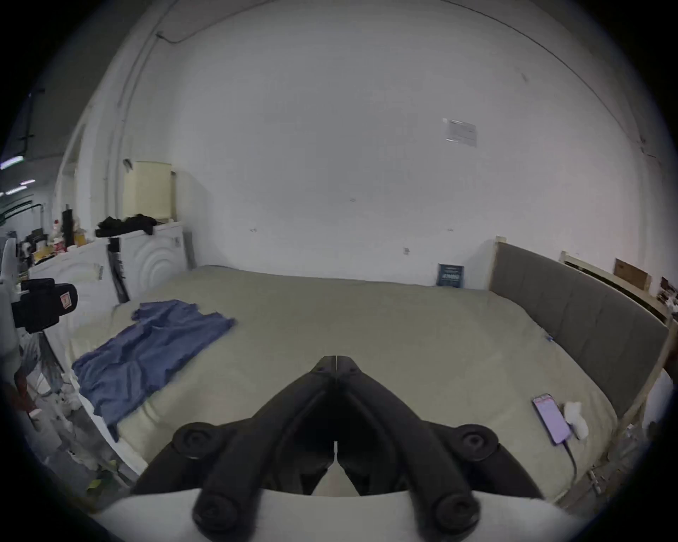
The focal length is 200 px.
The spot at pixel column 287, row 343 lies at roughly 0.58 m from the camera.
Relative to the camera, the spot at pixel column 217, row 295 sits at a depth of 0.85 m.
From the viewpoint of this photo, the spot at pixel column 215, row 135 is 1.08 m away.
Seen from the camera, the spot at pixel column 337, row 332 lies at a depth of 0.65 m.
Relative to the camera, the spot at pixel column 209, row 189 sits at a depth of 1.21 m.
